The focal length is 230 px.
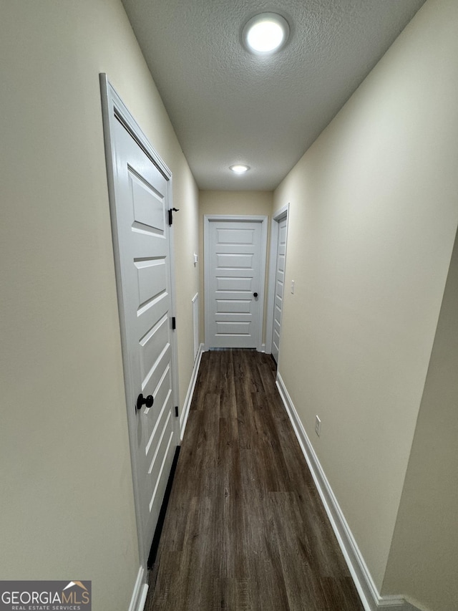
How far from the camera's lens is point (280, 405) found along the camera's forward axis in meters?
2.53

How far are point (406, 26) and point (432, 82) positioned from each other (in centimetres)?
32

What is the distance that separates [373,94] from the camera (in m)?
1.11

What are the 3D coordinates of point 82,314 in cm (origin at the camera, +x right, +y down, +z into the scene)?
(-40, 2, 64)

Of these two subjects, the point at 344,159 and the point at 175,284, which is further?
the point at 175,284

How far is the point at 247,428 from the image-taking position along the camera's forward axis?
2.16 metres

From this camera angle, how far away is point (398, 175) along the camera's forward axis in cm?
95

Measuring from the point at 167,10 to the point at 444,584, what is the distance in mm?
2512

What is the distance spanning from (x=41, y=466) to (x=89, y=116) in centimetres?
89

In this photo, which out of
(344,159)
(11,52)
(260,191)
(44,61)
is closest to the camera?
(11,52)

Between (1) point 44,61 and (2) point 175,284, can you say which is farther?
(2) point 175,284

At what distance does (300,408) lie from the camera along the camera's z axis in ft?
6.72

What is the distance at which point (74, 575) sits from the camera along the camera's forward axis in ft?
2.00

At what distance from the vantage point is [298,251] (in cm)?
223

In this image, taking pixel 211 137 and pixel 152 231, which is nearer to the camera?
pixel 152 231

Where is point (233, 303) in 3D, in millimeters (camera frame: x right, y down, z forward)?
(74, -34, 3727)

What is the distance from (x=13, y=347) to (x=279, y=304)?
10.3 feet

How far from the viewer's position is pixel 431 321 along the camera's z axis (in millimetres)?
781

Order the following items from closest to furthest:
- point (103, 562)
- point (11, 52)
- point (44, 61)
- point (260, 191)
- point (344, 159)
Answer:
1. point (11, 52)
2. point (44, 61)
3. point (103, 562)
4. point (344, 159)
5. point (260, 191)

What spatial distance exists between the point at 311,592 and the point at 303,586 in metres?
0.04

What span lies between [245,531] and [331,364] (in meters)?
1.09

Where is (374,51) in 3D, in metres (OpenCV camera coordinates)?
(0.63, -1.10, 1.02)

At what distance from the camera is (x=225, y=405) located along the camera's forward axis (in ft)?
8.19
